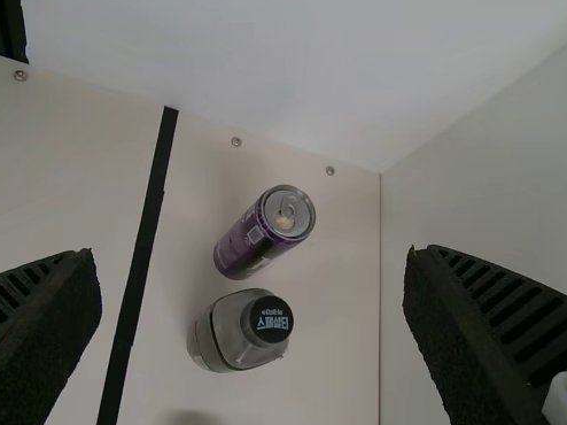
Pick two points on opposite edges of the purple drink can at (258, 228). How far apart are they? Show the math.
Real size ~ 5.4 cm
Endpoints: (243, 213), (283, 253)
Apparent size = sqrt((283 - 243)**2 + (253 - 213)**2) = 57 px
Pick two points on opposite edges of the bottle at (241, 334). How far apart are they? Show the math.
Real size ~ 6.3 cm
Endpoints: (228, 295), (252, 367)
Apparent size = sqrt((252 - 228)**2 + (367 - 295)**2) = 76 px
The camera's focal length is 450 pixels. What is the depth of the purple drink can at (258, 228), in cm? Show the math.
Depth = focal length * real size / apparent size = 450 * 5.4 / 57 = 42.6 cm
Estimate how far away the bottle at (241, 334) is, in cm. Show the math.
Depth = focal length * real size / apparent size = 450 * 6.3 / 76 = 37.3 cm
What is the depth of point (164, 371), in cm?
46.3
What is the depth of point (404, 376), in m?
0.526
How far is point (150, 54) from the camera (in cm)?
48.5
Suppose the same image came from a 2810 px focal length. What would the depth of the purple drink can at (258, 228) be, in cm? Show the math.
Depth = focal length * real size / apparent size = 2810 * 5.4 / 57 = 266.2 cm
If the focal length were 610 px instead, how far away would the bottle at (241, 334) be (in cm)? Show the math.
Depth = focal length * real size / apparent size = 610 * 6.3 / 76 = 50.6 cm
